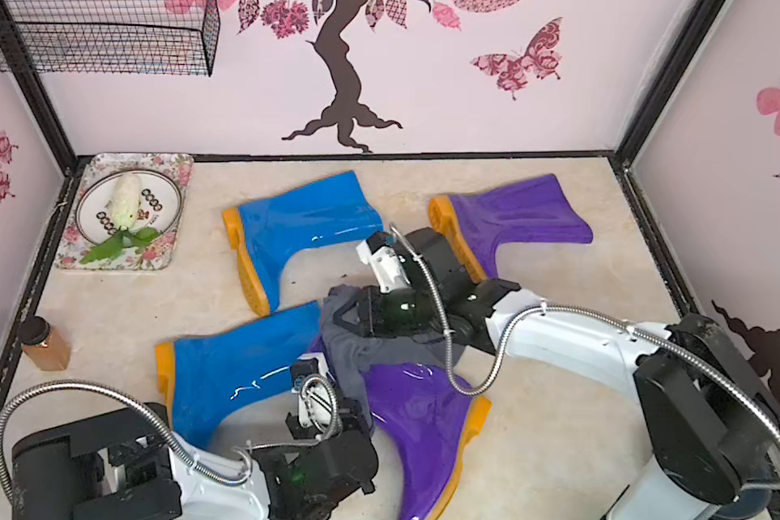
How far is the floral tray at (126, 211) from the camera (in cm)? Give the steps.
Real size ≈ 21.5 cm
Edge pixels: (69, 211), (183, 211)
Size in pixels = 183 - 69 = 114 px
Focal length ≈ 590 px
Depth = focal length · real size / size in pixels = 590 · 21.5 / 114 = 111.3 cm
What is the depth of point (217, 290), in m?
1.028
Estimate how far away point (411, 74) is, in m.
1.149
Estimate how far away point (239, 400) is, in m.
0.871
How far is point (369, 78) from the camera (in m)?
1.152
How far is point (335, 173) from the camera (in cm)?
118.6
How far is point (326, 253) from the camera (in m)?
1.055
